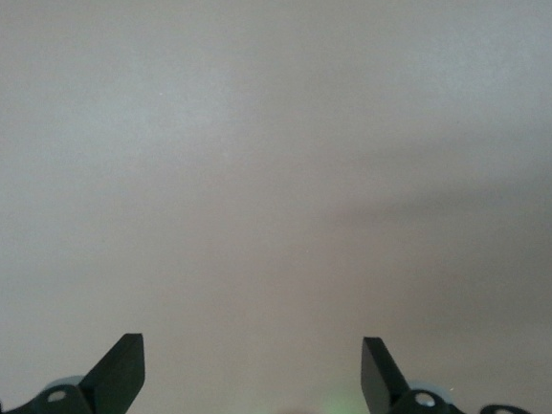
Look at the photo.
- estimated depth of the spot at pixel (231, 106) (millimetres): 585
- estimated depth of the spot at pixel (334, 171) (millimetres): 602
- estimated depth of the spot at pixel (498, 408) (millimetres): 98
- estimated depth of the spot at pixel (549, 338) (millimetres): 650
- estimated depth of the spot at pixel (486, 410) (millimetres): 99
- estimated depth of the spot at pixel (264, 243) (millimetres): 629
